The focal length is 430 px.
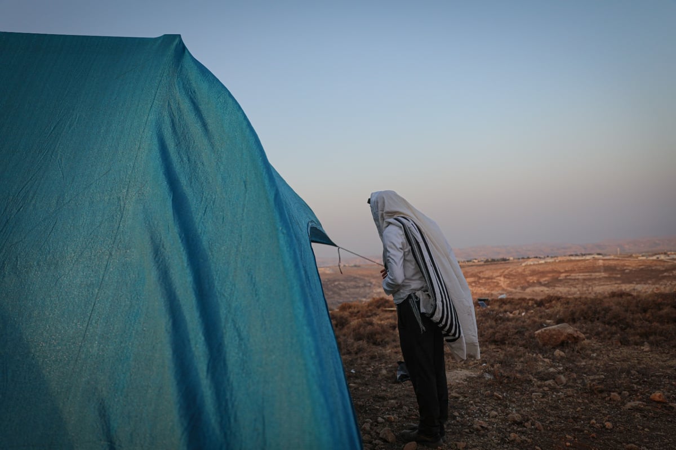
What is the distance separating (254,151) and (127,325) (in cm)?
129

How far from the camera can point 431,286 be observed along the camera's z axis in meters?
3.35

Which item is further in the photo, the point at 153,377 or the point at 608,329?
the point at 608,329

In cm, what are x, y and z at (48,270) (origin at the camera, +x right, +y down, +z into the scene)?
(-173, 27, 255)

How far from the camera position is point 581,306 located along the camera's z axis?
8.41 m

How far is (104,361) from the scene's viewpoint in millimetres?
2322

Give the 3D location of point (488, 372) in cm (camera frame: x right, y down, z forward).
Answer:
(188, 184, 532)

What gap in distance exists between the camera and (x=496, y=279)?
58.3 ft

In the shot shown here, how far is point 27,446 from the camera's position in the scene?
2271 mm

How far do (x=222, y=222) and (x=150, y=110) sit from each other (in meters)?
1.01

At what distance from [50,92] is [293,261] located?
227cm

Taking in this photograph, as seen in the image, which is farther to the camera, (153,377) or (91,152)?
(91,152)

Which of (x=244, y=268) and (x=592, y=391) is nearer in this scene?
(x=244, y=268)

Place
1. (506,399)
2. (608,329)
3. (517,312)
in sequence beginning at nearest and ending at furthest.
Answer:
1. (506,399)
2. (608,329)
3. (517,312)

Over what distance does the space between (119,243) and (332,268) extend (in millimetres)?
29604

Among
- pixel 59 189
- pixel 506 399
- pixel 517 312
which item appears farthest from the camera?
pixel 517 312

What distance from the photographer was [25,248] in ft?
8.62

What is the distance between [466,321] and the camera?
142 inches

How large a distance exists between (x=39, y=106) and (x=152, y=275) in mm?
1690

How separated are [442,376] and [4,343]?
3066mm

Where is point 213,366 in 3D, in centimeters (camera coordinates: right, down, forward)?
(-67, 76, 228)

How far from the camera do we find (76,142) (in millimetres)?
2859

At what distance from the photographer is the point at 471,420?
3922 mm
